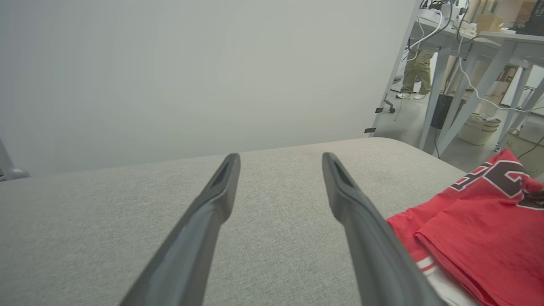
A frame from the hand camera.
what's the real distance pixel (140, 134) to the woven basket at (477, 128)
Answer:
2432 mm
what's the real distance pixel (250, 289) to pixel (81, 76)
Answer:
572 mm
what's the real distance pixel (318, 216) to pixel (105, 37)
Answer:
569 mm
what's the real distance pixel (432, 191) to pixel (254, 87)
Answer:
499 mm
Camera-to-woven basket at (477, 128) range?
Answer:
1712 mm
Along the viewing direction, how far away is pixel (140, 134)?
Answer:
563 mm
